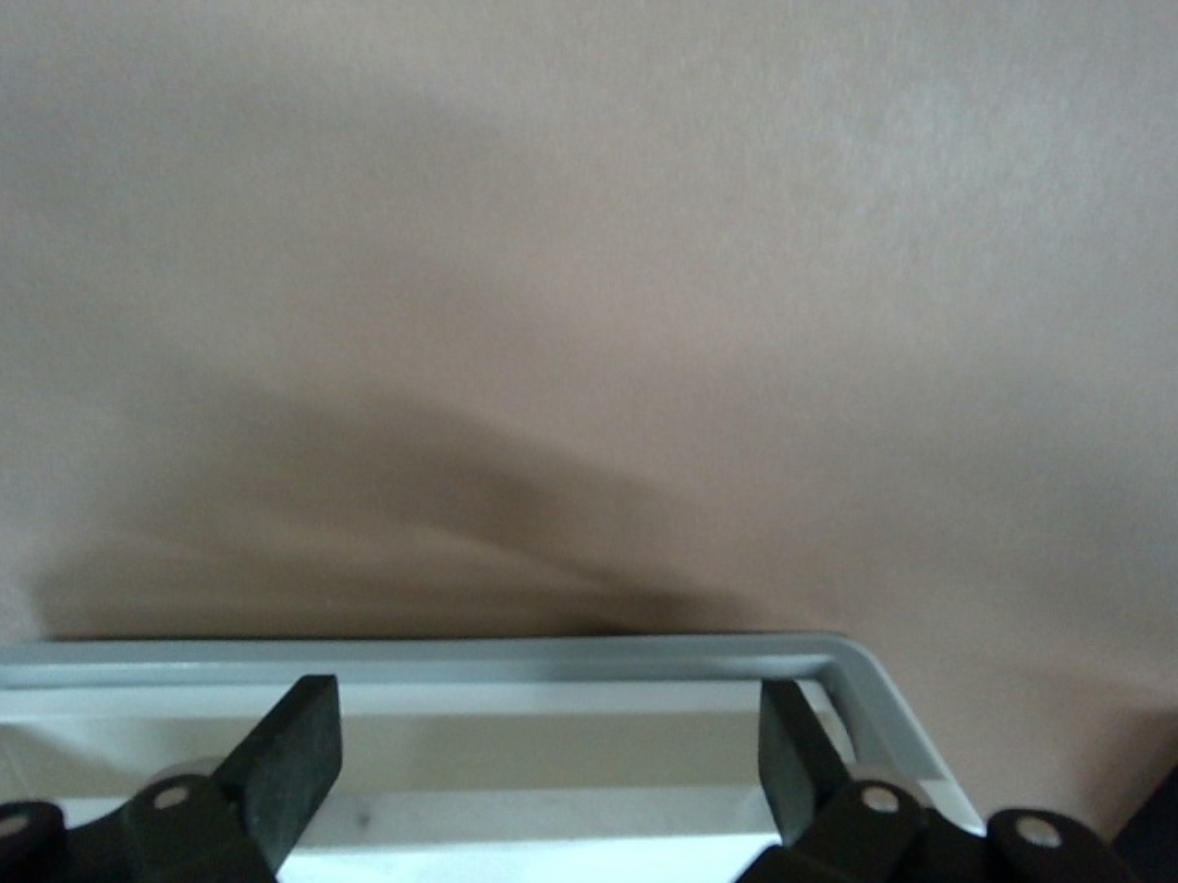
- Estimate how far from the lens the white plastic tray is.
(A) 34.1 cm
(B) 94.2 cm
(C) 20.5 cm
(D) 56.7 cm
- C
